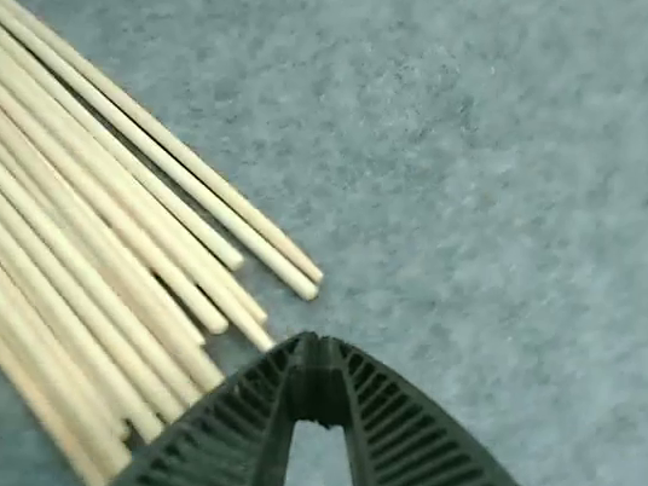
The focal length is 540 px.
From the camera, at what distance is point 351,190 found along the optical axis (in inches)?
8.53

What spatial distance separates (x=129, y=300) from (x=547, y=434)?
146 millimetres

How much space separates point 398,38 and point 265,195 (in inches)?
4.14

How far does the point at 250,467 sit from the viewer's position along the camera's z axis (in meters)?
0.09

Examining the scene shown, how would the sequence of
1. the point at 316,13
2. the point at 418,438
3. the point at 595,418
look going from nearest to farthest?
the point at 418,438 → the point at 595,418 → the point at 316,13

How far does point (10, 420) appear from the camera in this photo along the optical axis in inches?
6.87

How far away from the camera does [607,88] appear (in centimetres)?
24.7

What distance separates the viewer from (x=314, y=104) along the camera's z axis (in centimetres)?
23.6

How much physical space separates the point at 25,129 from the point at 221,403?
0.17 metres

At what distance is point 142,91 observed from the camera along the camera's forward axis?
23.7cm

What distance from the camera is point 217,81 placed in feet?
0.79

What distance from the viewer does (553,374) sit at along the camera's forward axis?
0.18 metres

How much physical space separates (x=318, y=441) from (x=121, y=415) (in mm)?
62

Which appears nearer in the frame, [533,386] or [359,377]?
[359,377]

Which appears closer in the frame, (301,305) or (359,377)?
(359,377)

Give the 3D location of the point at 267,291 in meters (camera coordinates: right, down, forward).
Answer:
(-0.020, 0.018, 0.197)

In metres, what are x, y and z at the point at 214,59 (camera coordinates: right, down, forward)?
(-0.048, -0.081, 0.247)

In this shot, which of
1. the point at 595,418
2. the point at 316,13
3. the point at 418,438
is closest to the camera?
the point at 418,438

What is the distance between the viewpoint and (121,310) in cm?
18.9

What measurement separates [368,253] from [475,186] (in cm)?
5.5

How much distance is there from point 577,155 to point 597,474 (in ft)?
0.42

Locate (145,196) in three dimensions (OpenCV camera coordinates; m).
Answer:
(-0.067, -0.018, 0.211)
